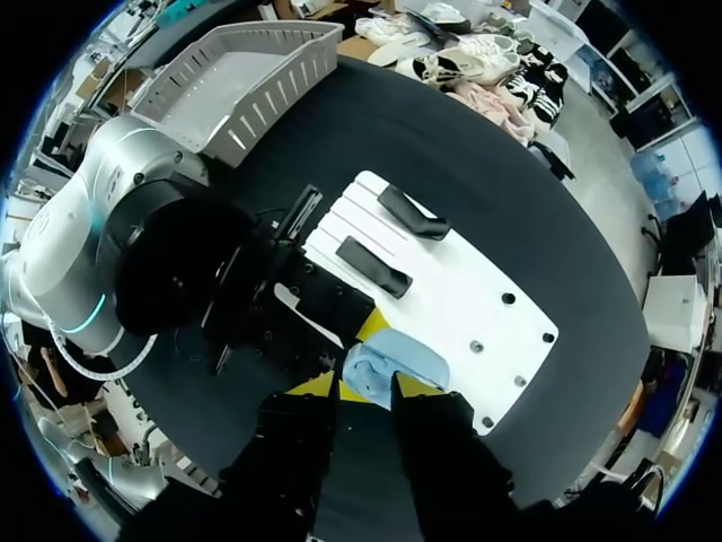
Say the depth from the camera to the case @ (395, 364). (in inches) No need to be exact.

5 inches.

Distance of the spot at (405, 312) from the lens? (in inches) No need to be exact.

9 inches.

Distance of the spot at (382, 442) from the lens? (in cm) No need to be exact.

23 centimeters.

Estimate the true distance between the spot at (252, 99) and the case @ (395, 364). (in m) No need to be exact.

0.28 meters.

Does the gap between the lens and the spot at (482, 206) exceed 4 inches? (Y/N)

Y.

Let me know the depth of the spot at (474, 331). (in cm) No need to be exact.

22 centimeters.

